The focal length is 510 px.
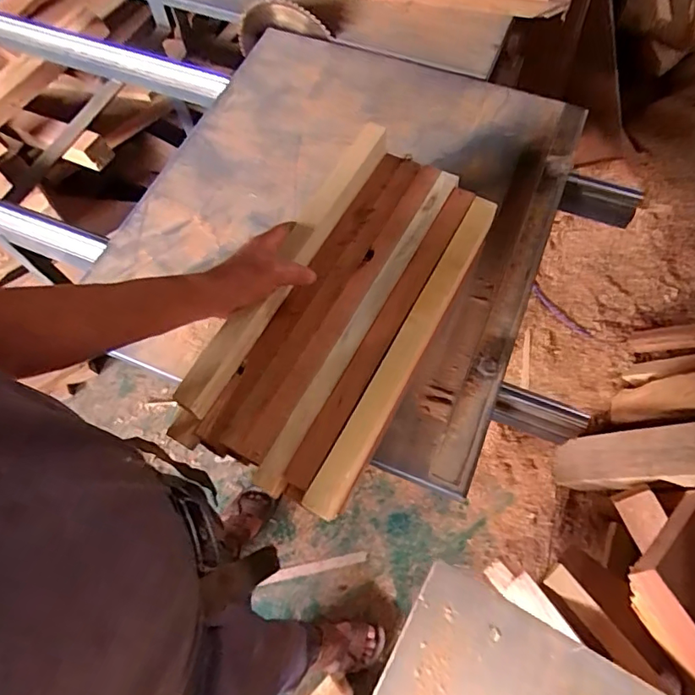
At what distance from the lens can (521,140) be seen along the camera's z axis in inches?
33.41

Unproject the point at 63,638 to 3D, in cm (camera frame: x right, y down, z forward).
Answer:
(-14.3, 14.7, 26.7)

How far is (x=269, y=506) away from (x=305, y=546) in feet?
0.44

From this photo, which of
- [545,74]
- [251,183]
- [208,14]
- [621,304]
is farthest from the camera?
[621,304]

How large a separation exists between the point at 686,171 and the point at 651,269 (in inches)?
14.77

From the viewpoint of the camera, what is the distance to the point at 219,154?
35.25 inches

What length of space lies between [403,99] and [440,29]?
0.21 metres

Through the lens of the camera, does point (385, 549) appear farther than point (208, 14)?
Yes

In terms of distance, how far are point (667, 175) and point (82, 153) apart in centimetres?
173.9

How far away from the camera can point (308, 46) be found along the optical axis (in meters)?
1.01

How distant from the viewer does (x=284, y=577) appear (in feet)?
4.19

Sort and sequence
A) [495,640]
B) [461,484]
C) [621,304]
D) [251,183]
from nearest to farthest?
[495,640], [461,484], [251,183], [621,304]

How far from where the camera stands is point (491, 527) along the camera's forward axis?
129.9 centimetres

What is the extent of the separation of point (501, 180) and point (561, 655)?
660 mm

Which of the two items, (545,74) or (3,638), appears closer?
(3,638)

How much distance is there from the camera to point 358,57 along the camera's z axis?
0.97 m

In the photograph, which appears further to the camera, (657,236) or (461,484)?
(657,236)

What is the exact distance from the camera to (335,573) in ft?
4.20

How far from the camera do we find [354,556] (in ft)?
4.21

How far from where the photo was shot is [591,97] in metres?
1.37

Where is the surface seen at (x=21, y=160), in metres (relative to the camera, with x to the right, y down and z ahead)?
(-0.972, -0.559, 1.536)

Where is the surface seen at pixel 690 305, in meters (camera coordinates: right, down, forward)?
(0.974, -0.119, 1.441)

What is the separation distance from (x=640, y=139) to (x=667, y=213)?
9.60 inches
